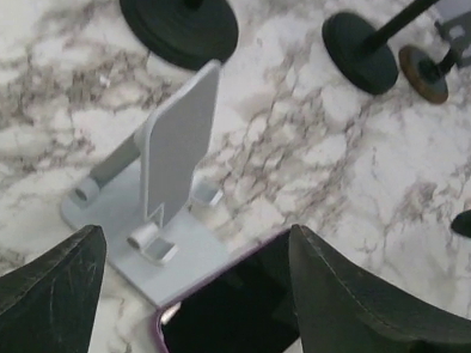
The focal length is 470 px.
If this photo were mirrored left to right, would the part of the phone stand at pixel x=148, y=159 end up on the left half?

no

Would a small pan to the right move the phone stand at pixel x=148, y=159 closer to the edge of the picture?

yes

